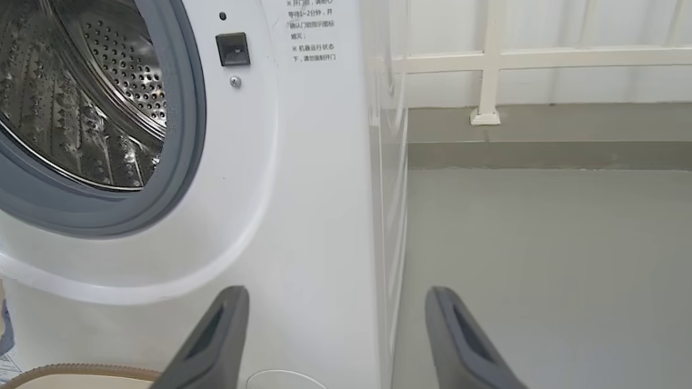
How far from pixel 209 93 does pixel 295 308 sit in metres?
0.20

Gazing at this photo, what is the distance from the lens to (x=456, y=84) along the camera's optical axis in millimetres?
1120

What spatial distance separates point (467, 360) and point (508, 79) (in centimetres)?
117.3

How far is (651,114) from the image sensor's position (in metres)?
1.08

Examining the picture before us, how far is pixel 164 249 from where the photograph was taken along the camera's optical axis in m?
0.42

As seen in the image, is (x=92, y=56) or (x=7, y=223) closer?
(x=7, y=223)

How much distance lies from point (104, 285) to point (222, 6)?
322 millimetres

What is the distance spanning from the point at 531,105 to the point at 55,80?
1034 millimetres

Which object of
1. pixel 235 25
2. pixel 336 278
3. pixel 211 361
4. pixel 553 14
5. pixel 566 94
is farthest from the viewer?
pixel 566 94

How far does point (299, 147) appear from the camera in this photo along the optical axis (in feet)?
1.04

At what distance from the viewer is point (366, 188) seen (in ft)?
1.06

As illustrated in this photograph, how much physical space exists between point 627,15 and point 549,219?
47.3cm

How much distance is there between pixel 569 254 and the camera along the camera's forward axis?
77.5cm

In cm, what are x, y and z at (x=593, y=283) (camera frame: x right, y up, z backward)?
(38.2, -13.8, -70.9)

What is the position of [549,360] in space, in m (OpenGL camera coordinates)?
(0.265, -0.217, -0.588)

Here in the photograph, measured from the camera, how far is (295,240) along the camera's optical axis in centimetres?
36.0

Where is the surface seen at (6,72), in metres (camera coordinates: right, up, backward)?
(-0.391, 0.142, -0.502)

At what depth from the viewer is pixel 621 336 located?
612 millimetres

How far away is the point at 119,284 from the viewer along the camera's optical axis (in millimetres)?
451

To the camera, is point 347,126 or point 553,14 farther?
point 553,14

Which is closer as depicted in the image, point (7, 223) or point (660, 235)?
point (7, 223)

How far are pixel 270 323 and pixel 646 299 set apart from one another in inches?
22.50

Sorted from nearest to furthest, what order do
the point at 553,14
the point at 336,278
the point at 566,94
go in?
the point at 336,278 < the point at 553,14 < the point at 566,94
